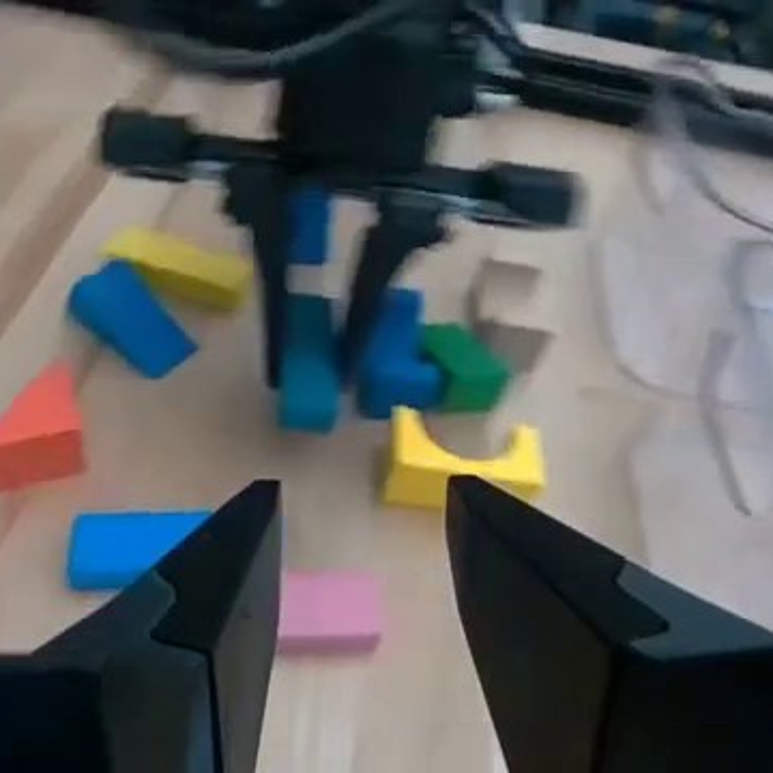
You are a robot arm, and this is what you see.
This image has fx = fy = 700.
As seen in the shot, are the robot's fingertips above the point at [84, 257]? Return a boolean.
False.
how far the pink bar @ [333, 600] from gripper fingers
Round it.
About 6 in from the pink bar @ [333, 600].
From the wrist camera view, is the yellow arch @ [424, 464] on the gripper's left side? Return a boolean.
False
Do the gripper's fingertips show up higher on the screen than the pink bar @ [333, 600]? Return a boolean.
True.
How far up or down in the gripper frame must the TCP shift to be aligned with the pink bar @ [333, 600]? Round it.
In the gripper frame, the vertical correction needed to align with the pink bar @ [333, 600] is 4 in down.
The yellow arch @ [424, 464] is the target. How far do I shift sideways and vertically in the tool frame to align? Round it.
Move the gripper 2 in right and 3 in down.
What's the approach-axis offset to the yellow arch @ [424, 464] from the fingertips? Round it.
6 in forward.
